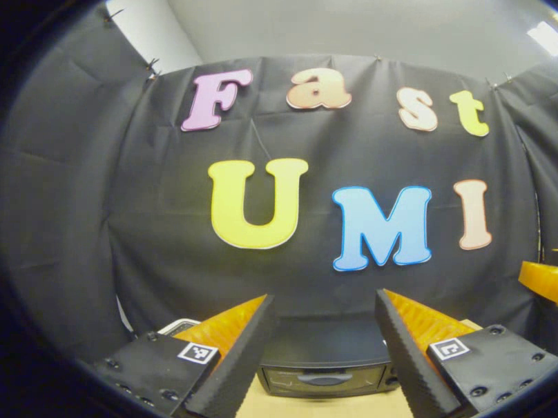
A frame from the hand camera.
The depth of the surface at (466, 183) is 0.63 m.
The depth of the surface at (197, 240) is 0.76 m.
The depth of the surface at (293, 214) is 0.71 m.
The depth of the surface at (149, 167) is 0.81 m.
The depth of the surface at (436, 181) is 0.67 m.
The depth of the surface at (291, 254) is 0.72 m.
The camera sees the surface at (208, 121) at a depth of 0.82 m.
